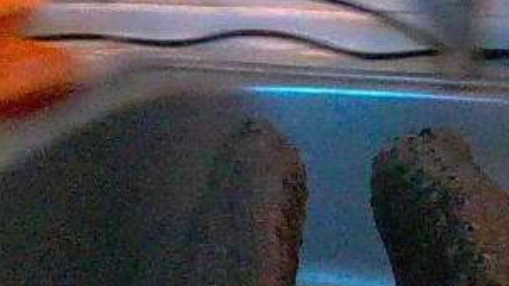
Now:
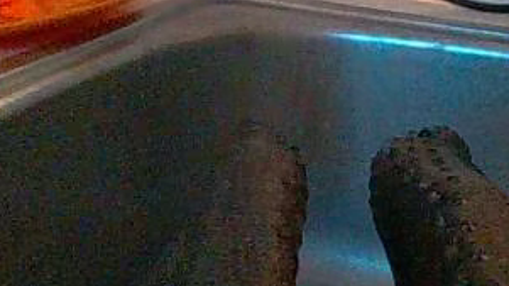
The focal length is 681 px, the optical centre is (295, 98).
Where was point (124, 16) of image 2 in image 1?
[72, 86]
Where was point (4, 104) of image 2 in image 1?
[1, 162]
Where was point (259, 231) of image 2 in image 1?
on the gripper
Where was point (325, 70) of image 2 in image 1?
[245, 118]
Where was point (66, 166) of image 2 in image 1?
[43, 211]
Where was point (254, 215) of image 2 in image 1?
on the gripper
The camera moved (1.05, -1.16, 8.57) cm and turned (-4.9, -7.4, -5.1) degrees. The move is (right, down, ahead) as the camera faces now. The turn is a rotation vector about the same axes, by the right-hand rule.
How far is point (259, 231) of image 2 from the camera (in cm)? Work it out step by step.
Match in image 1: it moves with the camera, so can't triangulate
Estimated depth ≈ 7.3 cm
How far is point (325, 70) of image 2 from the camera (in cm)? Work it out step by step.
Match in image 1: (245, 118)
Lens distortion: small
With the camera's turn undone = (245, 118) rotated by (4.9, 7.4, 5.1) degrees = (334, 59)
Shift in y = 59 − 70 = -11 px
Pixels from centre = 59 − 98 = -39 px
Depth = (focal length × move down − pixels from centre × move ahead) ÷ shift = (681 × (-1.16) − (-39) × 8.57) ÷ (-11) = (-789.96 − (-334.23)) ÷ (-11) = -455.73 ÷ (-11) = 41.4 cm
